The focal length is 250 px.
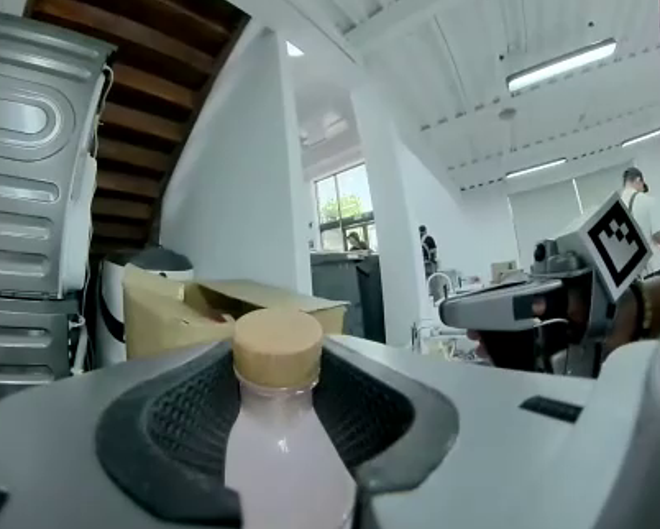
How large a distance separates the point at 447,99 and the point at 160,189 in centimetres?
304.1

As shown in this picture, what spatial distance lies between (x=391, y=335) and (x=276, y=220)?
1.11 m

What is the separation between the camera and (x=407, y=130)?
2.71m

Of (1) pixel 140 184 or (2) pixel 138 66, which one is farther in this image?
(1) pixel 140 184

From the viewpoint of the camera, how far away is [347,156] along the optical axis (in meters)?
4.42

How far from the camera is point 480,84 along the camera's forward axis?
2084 mm

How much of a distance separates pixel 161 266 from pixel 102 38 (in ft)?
4.39

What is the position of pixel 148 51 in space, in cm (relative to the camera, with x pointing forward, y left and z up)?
(81.8, 96.6, 118.8)

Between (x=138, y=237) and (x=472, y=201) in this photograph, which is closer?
(x=138, y=237)

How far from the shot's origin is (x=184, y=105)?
47.81 inches

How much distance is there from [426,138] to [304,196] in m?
2.80

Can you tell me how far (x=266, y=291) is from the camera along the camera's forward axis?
0.90 meters

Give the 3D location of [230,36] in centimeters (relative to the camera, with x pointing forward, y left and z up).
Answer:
(103.1, 53.5, 138.0)

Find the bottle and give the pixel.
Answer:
[284, 469]

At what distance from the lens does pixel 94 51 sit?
0.36 metres

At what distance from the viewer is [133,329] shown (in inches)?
21.27

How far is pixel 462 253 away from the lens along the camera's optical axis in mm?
5313

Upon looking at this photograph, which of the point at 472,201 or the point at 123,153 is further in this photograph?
the point at 472,201
